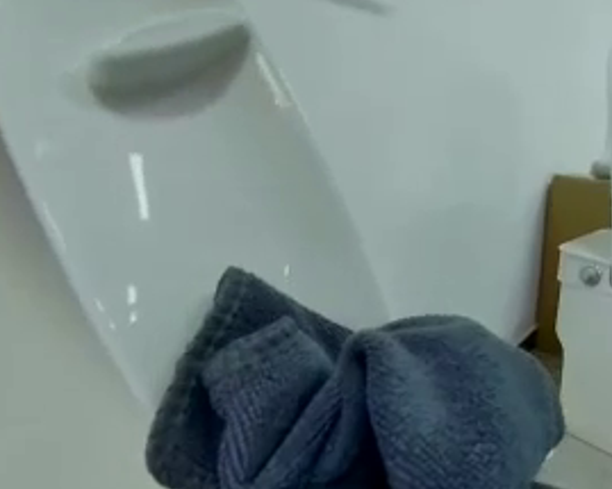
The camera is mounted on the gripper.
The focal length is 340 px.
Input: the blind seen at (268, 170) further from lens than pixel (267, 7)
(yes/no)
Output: No blind in view, so I can't say.
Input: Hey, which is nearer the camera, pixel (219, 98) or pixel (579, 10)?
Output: Pixel (219, 98) is closest.
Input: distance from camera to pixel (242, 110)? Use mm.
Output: Approximately 436 mm.
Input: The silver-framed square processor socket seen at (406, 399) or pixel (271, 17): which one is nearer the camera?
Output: I don't see any silver-framed square processor socket in this image.
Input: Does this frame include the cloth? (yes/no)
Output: yes
